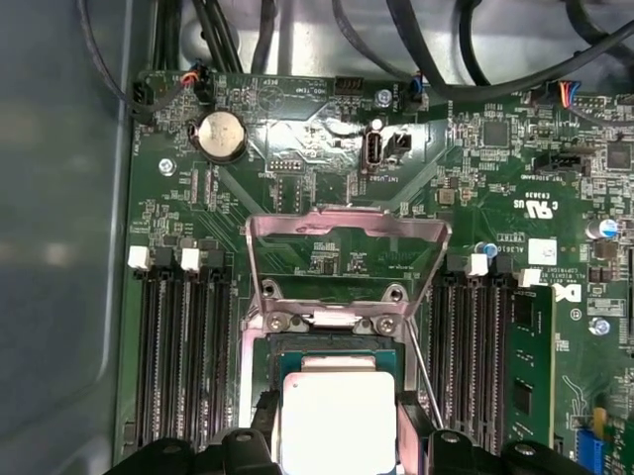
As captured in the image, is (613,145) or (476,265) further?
(613,145)

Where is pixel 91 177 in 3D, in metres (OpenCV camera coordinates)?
(-0.084, -0.024, 0.146)

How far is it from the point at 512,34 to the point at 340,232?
0.133 metres

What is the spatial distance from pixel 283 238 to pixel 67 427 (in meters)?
0.106

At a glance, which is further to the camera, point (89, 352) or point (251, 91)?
point (251, 91)

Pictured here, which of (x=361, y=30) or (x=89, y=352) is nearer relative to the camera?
(x=89, y=352)

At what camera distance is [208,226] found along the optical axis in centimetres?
17.2

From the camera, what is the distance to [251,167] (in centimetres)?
17.4

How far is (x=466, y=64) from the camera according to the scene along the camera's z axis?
0.187 m

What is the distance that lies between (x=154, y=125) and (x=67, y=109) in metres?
0.046

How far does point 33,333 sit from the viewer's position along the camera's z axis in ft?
0.384

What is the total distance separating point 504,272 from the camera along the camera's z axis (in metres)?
0.158

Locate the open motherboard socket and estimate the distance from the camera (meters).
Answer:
(342, 346), 0.158 meters

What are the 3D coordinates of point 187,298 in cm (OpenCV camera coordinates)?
(-5.4, 2.4, 16.7)

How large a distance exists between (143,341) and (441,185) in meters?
0.147

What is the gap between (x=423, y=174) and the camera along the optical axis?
0.578 feet

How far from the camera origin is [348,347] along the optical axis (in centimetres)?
15.8

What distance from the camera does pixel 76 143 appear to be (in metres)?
0.135
